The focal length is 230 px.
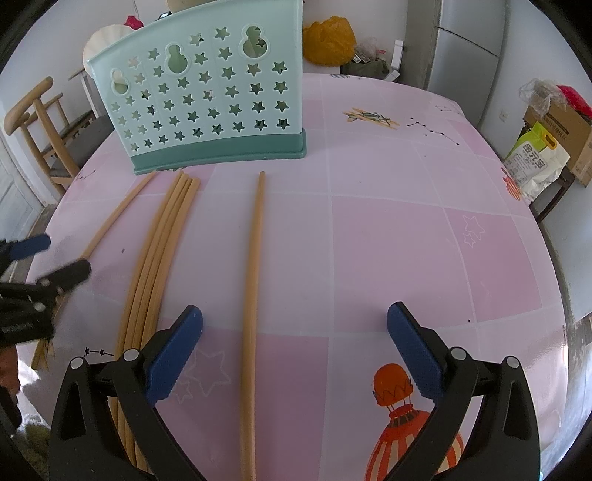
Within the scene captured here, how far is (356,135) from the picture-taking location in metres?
0.21

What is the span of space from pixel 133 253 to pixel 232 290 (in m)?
0.09

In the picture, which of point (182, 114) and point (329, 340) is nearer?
point (329, 340)

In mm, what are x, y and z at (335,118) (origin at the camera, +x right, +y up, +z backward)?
(50, 150, -238)

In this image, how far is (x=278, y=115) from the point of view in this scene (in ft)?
0.52

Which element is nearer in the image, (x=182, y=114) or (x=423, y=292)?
(x=423, y=292)

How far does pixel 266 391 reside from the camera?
95mm

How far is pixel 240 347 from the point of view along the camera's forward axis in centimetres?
10.8

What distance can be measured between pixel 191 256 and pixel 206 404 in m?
0.09

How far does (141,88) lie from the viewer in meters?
0.12

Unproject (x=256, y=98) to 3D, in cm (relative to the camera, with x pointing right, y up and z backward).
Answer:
(-2.8, 11.1, -14.5)

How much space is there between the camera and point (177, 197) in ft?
0.55

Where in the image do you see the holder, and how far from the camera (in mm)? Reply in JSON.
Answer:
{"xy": [207, 93], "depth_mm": 137}

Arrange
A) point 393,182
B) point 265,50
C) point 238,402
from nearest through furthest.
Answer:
point 238,402, point 265,50, point 393,182

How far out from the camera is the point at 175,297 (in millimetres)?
123

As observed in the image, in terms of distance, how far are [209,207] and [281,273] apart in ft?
0.25

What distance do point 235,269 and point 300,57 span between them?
15.0 cm

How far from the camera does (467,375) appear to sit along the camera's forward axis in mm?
48
